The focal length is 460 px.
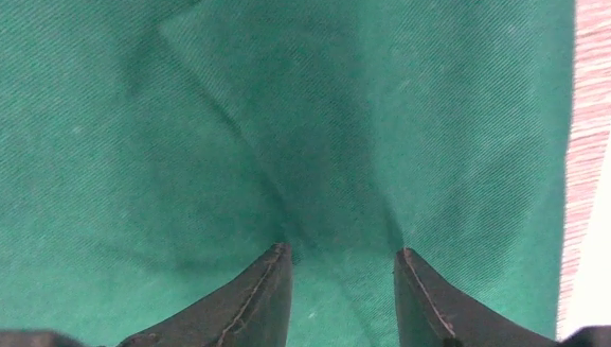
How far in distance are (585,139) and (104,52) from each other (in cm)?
14.8

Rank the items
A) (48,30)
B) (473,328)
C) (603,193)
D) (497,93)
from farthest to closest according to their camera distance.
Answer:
(603,193)
(497,93)
(48,30)
(473,328)

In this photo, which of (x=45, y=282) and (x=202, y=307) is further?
(x=45, y=282)

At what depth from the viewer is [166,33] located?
112 millimetres

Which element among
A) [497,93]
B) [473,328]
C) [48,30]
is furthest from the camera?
[497,93]

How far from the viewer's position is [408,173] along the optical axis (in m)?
0.14

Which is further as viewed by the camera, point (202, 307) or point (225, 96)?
point (225, 96)

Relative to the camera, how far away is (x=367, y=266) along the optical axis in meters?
0.15

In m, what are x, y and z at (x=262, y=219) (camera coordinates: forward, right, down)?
(0.138, -0.012, 0.014)

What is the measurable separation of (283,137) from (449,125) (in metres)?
0.05

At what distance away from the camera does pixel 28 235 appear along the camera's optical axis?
125 mm

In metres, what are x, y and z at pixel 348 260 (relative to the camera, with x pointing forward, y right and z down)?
(0.151, 0.015, 0.029)

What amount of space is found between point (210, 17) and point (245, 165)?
0.04 m

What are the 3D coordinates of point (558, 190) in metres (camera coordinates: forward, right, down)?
(0.151, 0.088, 0.006)

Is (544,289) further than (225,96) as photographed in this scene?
Yes

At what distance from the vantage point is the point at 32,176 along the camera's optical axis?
0.12 m

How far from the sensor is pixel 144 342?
0.239 ft

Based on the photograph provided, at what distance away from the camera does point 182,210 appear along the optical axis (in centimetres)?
13.3

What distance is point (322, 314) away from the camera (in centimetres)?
16.1

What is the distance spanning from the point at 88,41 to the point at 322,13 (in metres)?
0.05

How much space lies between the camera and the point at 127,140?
0.398ft

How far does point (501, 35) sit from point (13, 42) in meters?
0.12

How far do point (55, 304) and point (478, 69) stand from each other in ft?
0.45
